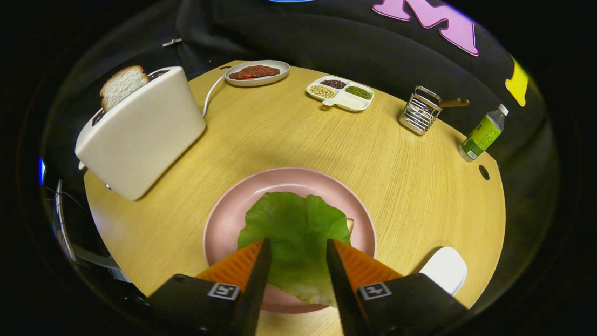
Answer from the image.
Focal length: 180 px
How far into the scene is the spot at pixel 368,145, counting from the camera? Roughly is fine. 31 cm.
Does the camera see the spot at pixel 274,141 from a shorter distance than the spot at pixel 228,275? No.
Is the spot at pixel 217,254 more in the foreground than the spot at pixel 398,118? Yes.
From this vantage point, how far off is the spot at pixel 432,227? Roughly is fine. 21 cm.
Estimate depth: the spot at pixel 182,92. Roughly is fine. 21 cm.
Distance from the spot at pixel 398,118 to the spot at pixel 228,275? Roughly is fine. 48 cm.
